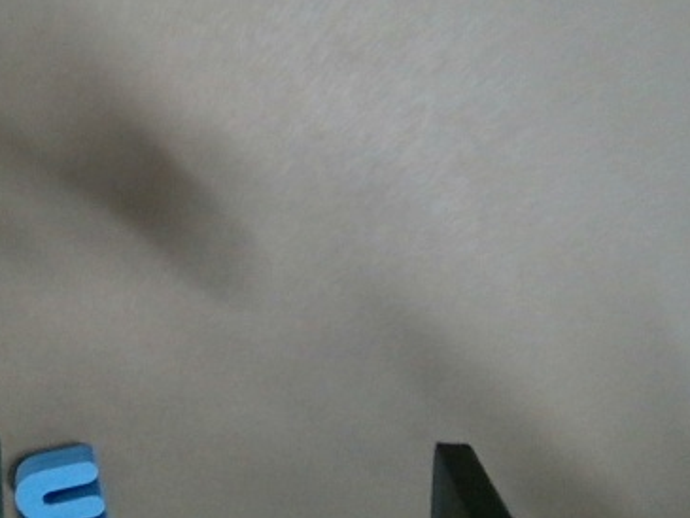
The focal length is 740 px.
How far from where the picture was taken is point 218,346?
0.702ft

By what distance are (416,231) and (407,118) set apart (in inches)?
1.41

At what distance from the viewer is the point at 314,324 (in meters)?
0.222

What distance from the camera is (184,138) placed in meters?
0.180

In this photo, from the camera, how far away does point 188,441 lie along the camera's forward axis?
0.227 m

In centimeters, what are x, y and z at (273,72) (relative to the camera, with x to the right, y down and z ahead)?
(-1.8, -4.7, 18.0)

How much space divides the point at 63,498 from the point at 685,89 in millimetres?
224

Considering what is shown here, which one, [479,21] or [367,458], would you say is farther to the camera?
[367,458]

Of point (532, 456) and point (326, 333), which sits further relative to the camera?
point (532, 456)

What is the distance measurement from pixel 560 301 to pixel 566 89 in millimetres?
74

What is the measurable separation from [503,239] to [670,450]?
0.467 feet

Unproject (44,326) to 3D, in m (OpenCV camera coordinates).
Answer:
(-0.081, 0.018, 0.191)

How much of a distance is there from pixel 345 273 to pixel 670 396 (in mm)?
155

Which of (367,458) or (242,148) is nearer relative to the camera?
(242,148)

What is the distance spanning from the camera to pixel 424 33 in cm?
19.0

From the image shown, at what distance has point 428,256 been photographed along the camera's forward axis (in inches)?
8.87

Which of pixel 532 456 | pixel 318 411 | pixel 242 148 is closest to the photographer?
pixel 242 148

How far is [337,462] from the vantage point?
0.253 metres

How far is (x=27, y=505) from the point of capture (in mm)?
210

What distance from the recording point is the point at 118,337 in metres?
0.201

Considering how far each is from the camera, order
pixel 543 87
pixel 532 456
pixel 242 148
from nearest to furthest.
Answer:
pixel 242 148
pixel 543 87
pixel 532 456

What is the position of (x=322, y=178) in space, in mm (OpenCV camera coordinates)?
(-6, -22, 200)

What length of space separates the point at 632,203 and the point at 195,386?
149 millimetres
